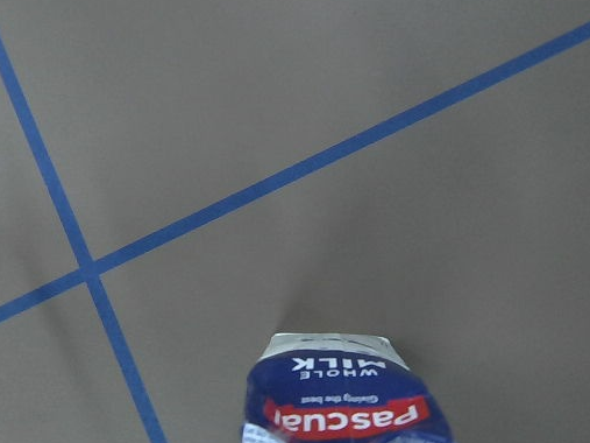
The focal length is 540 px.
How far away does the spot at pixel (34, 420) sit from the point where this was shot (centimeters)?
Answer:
34.6
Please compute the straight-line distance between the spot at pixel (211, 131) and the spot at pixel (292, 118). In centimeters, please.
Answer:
5.5
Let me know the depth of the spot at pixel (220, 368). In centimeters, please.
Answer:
34.5
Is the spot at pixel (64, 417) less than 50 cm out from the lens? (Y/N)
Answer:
Y
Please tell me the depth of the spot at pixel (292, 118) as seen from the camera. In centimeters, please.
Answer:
36.1
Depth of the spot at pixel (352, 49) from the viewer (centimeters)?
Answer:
36.5
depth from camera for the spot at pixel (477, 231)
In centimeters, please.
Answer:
34.8
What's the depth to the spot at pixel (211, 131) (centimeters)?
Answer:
36.3
